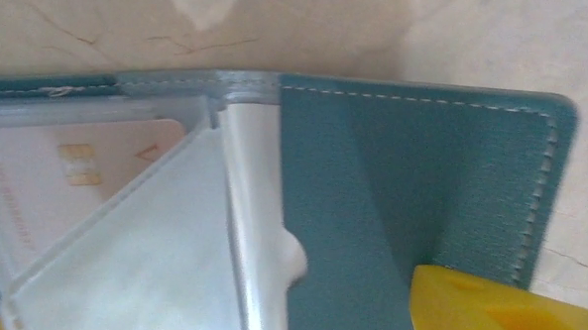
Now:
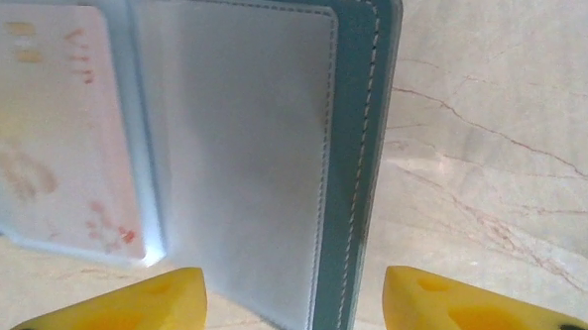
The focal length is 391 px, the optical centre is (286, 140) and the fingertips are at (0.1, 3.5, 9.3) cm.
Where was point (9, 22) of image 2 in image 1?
[62, 145]
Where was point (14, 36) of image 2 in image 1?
[68, 159]
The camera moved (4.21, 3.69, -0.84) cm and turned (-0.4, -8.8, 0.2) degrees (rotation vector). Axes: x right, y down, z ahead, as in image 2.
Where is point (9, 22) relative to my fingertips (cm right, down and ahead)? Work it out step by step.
Same point in image 1: (62, 145)
Lens distortion: small
Corrected for the turn = (62, 145) rotated by (0.4, 8.8, -0.2) degrees = (136, 143)
Disparity in x = 136 - 9 = 127 px
Pixels from centre = 136 - 286 = -150 px
Depth = (focal length × move right - pixels from centre × move ahead) / disparity = (391 × 4.21 - (-150) × (-0.84)) / 127 = (1646.11 - 126) / 127 = 1520.11 / 127 = 12.0 cm
Right of the camera = (x - centre x) × depth / focal length = (9 - 286) × 12.0 / 391 = -8.5 cm
Down from the camera = (y - centre y) × depth / focal length = (22 - 140) × 12.0 / 391 = -3.6 cm
Offset = (right, down, depth) - fingertips = (-8.5, -3.6, 12.0) - (0.1, 3.5, 9.3) = (-8.6, -7.1, 2.7) cm
If I closed now, would that point be between the fingertips? no
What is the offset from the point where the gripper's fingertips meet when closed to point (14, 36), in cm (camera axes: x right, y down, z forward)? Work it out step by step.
Same point in image 1: (68, 159)
Lens distortion: small
Corrected for the turn = (68, 159) rotated by (0.4, 8.8, -0.2) degrees = (141, 156)
Disparity in x = 141 - 14 = 127 px
Pixels from centre = 141 - 286 = -145 px
Depth = (focal length × move right - pixels from centre × move ahead) / disparity = (391 × 4.21 - (-145) × (-0.84)) / 127 = (1646.11 - 121.8) / 127 = 1524.31 / 127 = 12.0 cm
Right of the camera ≈ -8.5 cm
Down from the camera ≈ -3.2 cm
Offset = (right, down, depth) - fingertips = (-8.5, -3.2, 12.0) - (0.1, 3.5, 9.3) = (-8.6, -6.7, 2.7) cm
If I closed now, would that point be between the fingertips? no
